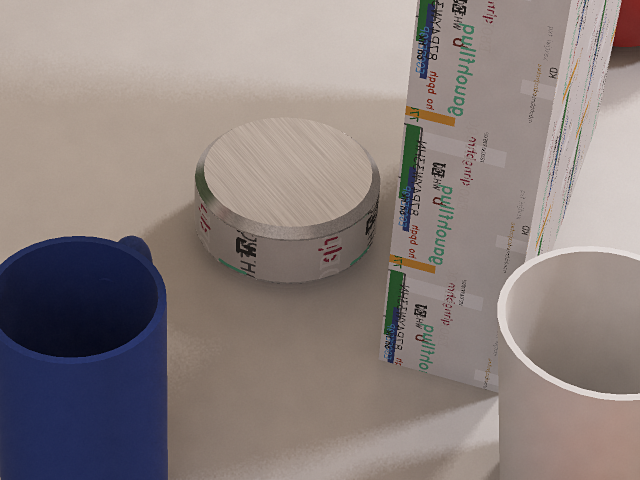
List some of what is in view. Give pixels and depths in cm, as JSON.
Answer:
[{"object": "mug", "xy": [89, 394], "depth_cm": 63.1}]

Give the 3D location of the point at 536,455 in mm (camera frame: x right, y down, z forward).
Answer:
(83, 82, 684)

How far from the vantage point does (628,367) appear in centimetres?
72.4

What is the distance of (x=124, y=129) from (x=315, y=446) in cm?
22.4

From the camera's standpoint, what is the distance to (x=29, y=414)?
0.642 meters

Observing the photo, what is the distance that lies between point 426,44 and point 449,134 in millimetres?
41

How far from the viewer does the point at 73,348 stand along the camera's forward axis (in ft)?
2.308

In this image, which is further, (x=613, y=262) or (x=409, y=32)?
(x=409, y=32)

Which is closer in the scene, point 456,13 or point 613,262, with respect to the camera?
point 456,13

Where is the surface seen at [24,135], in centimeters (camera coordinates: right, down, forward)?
(-14.5, -5.1, 88.2)

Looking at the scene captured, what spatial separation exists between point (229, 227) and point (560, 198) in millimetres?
150

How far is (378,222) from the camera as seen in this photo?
848 mm

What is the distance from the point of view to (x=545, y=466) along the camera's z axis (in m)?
0.685

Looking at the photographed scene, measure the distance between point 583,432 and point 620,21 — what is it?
32.7 cm

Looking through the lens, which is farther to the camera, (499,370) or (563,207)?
(563,207)

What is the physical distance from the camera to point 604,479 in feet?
2.240

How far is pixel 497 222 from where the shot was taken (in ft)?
2.326

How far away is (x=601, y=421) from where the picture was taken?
0.653m
